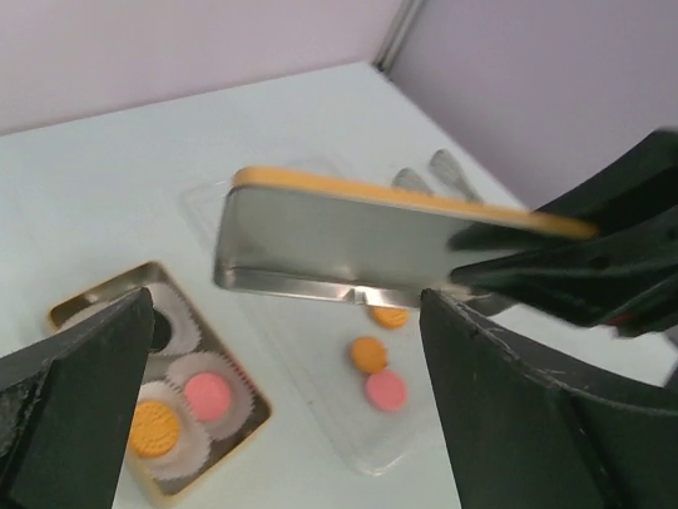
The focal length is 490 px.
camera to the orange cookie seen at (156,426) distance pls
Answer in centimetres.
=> 41.5 cm.
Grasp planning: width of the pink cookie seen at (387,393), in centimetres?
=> 4.4 cm.
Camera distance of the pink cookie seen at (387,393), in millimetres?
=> 513 mm.
